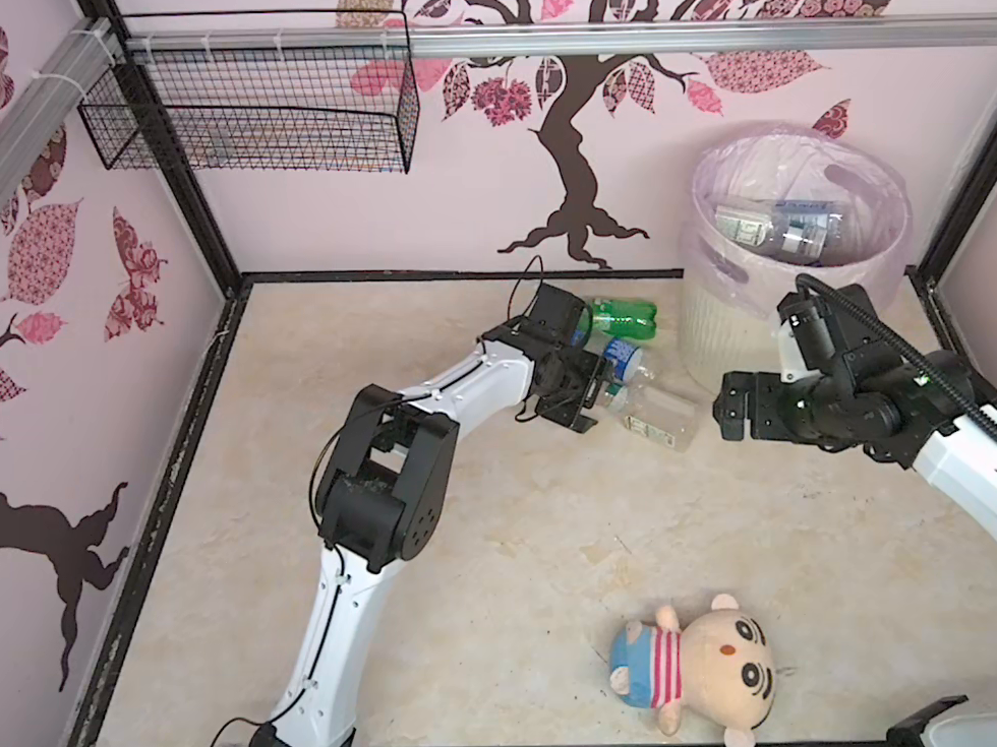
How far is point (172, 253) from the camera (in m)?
1.10
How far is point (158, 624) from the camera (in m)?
0.87
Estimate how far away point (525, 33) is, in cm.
95.2
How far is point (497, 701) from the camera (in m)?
0.81
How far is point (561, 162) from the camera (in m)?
1.13
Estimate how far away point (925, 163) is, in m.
1.16
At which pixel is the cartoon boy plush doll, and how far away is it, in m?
(716, 669), 0.763 m
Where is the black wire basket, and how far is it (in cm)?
(240, 85), 95.1 cm
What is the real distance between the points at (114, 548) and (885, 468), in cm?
101.7
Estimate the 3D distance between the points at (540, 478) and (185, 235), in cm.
67.2
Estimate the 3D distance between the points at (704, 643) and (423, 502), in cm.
35.8
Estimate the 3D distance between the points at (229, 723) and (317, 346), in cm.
56.3
